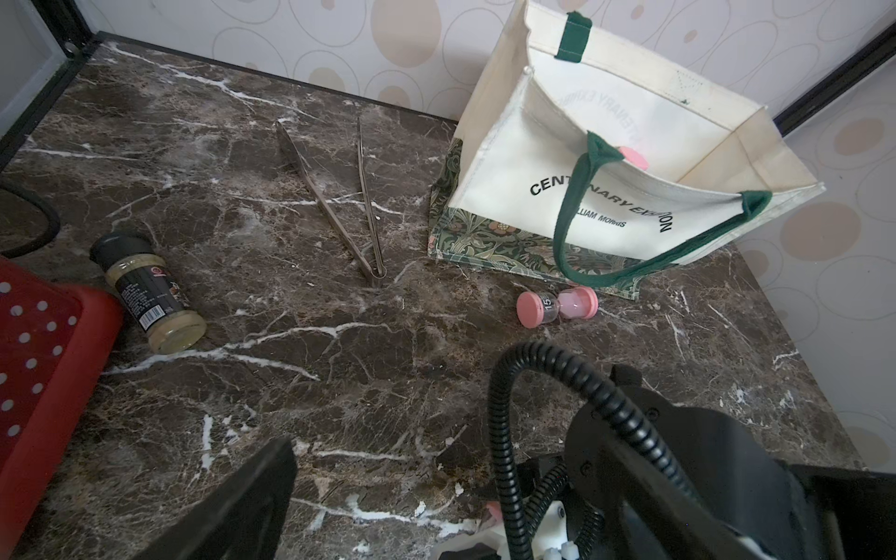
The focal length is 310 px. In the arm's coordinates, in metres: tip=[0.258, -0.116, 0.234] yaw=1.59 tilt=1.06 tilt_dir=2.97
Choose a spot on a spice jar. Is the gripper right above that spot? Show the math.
Spice jar: pixel (138, 275)
Where the gripper would land: (364, 477)
Gap right in the picture ≈ -0.208 m
Gap up in the picture ≈ 0.135 m
Picture right, in the arm's axes = (cos(yaw), sin(yaw)) = (cos(1.59), sin(1.59)) = (-0.019, 1.000)
Picture up, in the arm's axes = (-sin(yaw), cos(yaw)) = (-1.000, -0.019)
Move = gap right · picture right + gap up · picture up = -0.208 · (-0.019, 1.000) + 0.135 · (-1.000, -0.019) = (-0.131, -0.211) m
Goal = tip + move = (0.258, -0.116) + (-0.131, -0.211) = (0.127, -0.327) m
Length of the move = √((-0.131)² + (-0.211)²) = 0.248 m
Lined up (within 0.02 m)? 0.248 ≥ 0.02, so no
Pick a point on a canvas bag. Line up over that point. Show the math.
Canvas bag: pixel (542, 206)
Where the gripper would land: (364, 477)
Gap right in the picture ≈ 0.147 m
Gap up in the picture ≈ 0.235 m
Picture right, in the arm's axes = (cos(yaw), sin(yaw)) = (cos(1.59), sin(1.59)) = (-0.019, 1.000)
Picture up, in the arm's axes = (-sin(yaw), cos(yaw)) = (-1.000, -0.019)
Move = gap right · picture right + gap up · picture up = 0.147 · (-0.019, 1.000) + 0.235 · (-1.000, -0.019) = (-0.238, 0.143) m
Goal = tip + move = (0.258, -0.116) + (-0.238, 0.143) = (0.020, 0.027) m
Length of the move = √((-0.238)² + 0.143²) = 0.278 m
Lined up before the move (within 0.02 m)? 0.278 ≥ 0.02, so no
